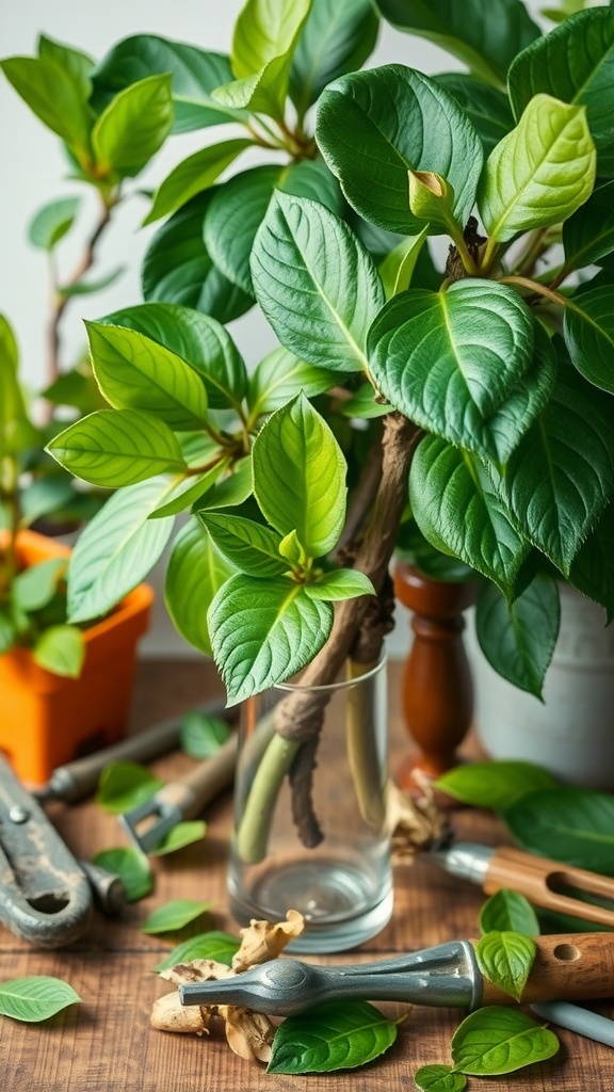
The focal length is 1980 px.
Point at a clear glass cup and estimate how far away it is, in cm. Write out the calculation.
Position in the image: (313, 809)
Endpoints: (309, 951), (318, 687)
Span in the image = √((318 - 309)² + (951 - 687)²) = 264 px
Actual span ≈ 14.0 cm
Distance = focal length × actual span / span in the image = 1980 × 14.0 / 264 = 105.0 cm
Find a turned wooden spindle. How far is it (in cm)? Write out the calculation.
Position in the image: (434, 672)
Endpoints: (434, 580), (436, 776)
Span in the image = √((436 - 434)² + (776 - 580)²) = 196 px
Actual span ≈ 11.3 cm
Distance = focal length × actual span / span in the image = 1980 × 11.3 / 196 = 114.2 cm
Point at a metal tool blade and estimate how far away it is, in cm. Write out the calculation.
Position in the image: (348, 982)
Endpoints: (179, 995), (479, 973)
Span in the image = √((479 - 179)² + (995 - 973)²) = 301 px
Actual span ≈ 14.6 cm
Distance = focal length × actual span / span in the image = 1980 × 14.6 / 301 = 96.0 cm
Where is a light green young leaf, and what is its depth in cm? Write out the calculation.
Position in the image: (314, 282)
Endpoints: (279, 192), (350, 369)
Span in the image = √((350 - 279)² + (369 - 192)²) = 191 px
Actual span ≈ 8.9 cm
Distance = focal length × actual span / span in the image = 1980 × 8.9 / 191 = 92.3 cm
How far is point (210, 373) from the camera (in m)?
0.978
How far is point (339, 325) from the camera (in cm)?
93.0
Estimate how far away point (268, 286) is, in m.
0.932
